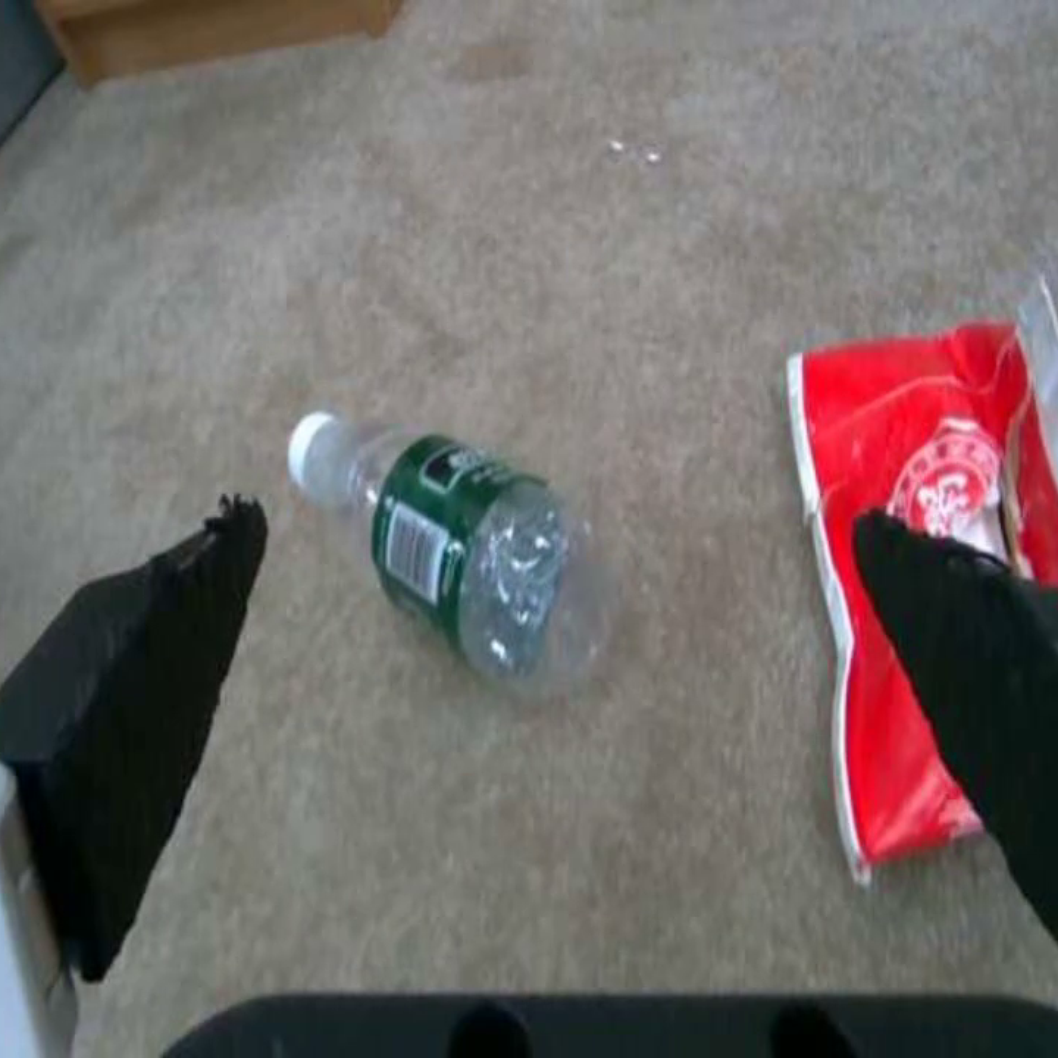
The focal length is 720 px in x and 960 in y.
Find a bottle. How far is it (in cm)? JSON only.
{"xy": [470, 541], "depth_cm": 25.6}
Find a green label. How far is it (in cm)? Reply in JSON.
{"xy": [441, 487], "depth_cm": 27.3}
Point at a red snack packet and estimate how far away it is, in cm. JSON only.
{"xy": [966, 431], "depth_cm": 24.1}
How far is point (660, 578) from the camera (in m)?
0.304
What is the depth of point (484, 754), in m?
0.289
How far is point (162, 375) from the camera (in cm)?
48.5
